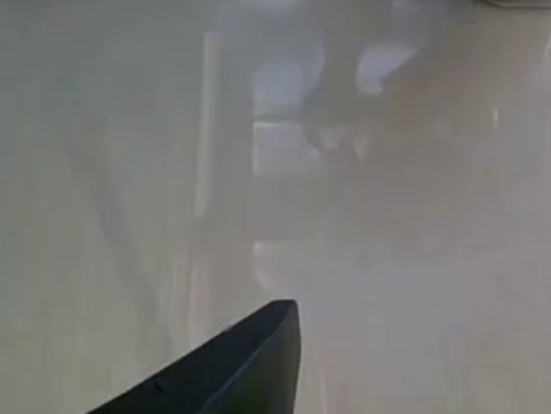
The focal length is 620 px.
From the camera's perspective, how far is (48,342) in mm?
364

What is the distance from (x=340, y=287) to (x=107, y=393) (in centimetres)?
14.0

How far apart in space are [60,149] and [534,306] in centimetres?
33.3

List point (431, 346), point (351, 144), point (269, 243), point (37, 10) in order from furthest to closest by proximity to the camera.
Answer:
point (37, 10) > point (351, 144) > point (269, 243) > point (431, 346)

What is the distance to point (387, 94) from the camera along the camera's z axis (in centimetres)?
48.2

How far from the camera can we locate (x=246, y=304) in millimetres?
373

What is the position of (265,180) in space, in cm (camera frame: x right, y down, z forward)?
(-0.5, -1.8, 43.1)

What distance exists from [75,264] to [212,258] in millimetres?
79

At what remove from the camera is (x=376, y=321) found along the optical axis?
1.186ft

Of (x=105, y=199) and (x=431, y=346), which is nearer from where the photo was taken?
(x=431, y=346)

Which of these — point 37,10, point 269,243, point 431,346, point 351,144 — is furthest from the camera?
point 37,10

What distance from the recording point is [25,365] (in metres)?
0.36

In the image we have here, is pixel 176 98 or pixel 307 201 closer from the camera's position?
pixel 307 201

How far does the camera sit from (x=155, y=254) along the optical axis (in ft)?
1.30

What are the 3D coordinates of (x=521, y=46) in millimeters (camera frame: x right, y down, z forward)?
(217, -143, 518)

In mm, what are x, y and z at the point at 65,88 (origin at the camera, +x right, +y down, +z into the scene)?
(-150, -87, 492)

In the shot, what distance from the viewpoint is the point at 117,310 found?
37.5 cm

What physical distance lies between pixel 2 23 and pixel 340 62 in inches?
10.58

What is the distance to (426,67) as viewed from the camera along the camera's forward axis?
50.2 cm

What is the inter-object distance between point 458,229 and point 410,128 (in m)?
0.10

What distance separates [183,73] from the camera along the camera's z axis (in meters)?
0.50

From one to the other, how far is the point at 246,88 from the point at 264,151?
0.221ft

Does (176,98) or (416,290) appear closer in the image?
(416,290)
